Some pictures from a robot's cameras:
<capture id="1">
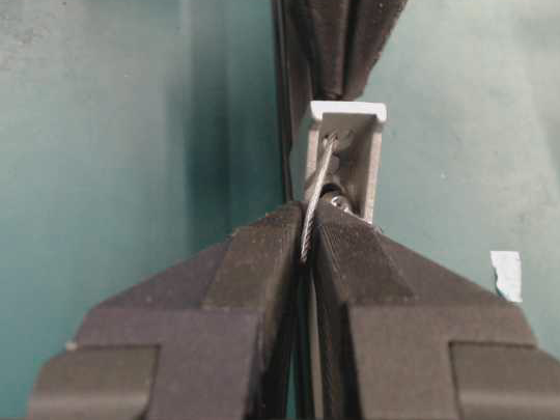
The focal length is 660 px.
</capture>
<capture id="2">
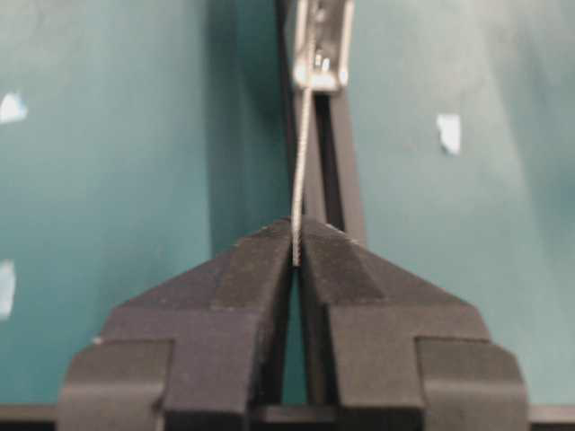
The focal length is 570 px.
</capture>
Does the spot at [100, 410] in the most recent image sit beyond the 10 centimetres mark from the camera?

no

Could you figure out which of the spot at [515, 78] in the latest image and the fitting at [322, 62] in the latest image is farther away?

spot at [515, 78] in the latest image

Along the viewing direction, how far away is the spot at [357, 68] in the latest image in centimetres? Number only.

25.1

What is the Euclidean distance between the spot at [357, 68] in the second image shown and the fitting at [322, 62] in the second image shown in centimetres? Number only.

5.6

